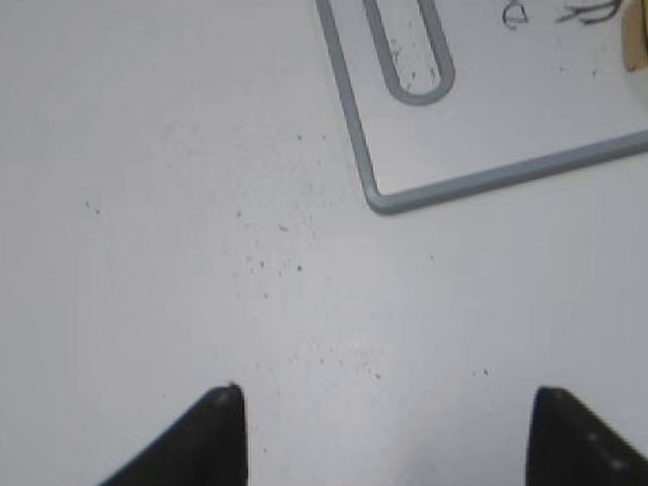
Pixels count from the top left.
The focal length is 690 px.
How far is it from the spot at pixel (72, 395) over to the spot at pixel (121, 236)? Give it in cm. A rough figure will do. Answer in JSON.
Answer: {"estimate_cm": 9}
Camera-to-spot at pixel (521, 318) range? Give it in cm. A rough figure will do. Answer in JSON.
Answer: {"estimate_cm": 34}
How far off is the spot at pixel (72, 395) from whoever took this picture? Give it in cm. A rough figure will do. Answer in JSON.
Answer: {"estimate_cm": 36}
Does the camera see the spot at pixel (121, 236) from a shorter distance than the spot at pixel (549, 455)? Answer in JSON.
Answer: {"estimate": false}
